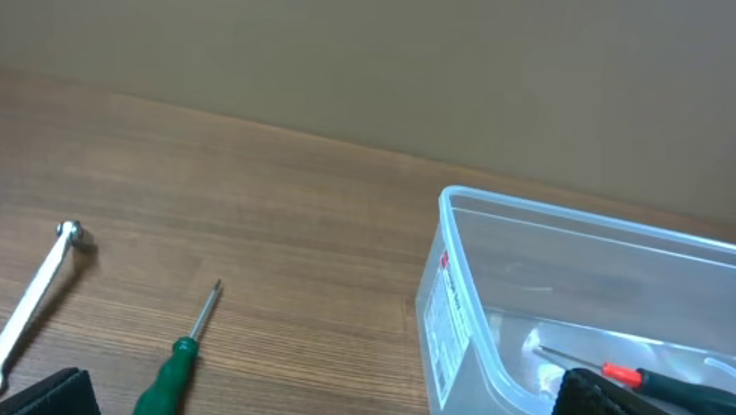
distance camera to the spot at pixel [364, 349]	13.0 inches
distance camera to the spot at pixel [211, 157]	19.7 inches
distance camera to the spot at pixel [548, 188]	25.4 inches
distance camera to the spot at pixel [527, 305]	15.5 inches
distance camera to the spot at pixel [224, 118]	23.3 inches
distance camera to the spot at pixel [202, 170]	18.7 inches
